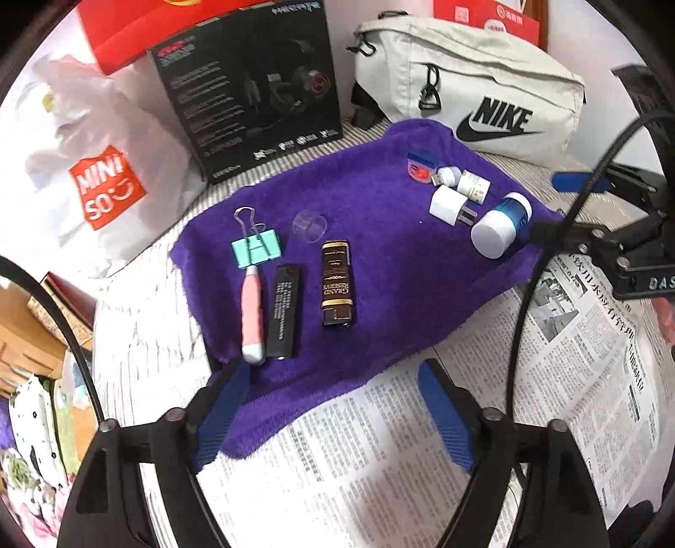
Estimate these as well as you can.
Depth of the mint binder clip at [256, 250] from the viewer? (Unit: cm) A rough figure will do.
Approximately 23 cm.
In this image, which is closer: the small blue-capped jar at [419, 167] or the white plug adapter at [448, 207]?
The white plug adapter sits closer.
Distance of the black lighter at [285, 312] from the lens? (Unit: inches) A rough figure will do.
The black lighter at [285, 312] sits about 8 in away.
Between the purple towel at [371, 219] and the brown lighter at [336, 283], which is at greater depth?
The purple towel, it's more distant.
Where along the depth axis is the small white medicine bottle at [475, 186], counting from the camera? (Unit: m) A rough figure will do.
Maybe 0.22 m.
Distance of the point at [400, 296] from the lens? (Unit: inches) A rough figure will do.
8 in from the camera.
